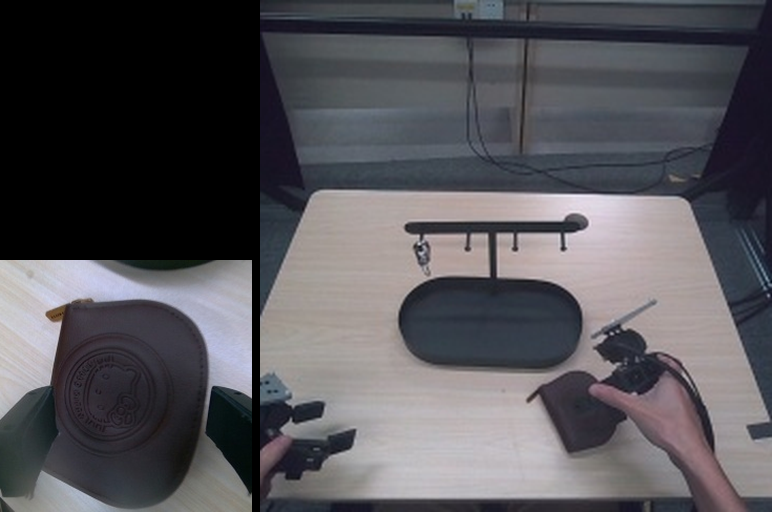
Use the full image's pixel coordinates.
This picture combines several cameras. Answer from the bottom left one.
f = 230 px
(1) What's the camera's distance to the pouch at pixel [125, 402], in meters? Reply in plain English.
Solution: 0.117 meters.
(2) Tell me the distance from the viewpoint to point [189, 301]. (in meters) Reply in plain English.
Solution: Close to 0.136 meters.
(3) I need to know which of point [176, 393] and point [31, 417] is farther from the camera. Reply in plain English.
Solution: Point [176, 393], it's more distant.
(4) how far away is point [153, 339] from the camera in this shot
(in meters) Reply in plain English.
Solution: Roughly 0.116 meters from the viewpoint.
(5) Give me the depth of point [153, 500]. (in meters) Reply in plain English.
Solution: Point [153, 500] sits about 0.117 meters away.
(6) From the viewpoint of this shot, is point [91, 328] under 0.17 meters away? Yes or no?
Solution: Yes.
